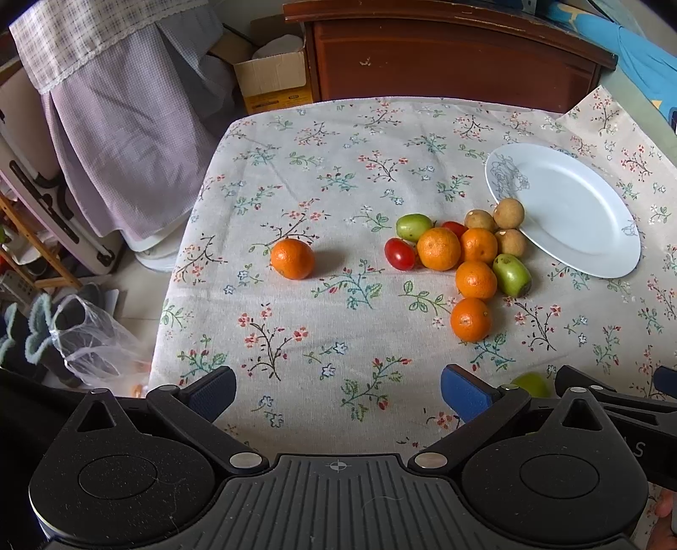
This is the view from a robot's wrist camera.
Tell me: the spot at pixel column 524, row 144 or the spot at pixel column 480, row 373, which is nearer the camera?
spot at pixel column 480, row 373
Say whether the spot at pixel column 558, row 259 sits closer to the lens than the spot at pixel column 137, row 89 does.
Yep
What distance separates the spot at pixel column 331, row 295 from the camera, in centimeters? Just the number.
23.9
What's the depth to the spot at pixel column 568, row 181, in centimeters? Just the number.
29.6
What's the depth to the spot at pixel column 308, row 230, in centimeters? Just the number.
27.8
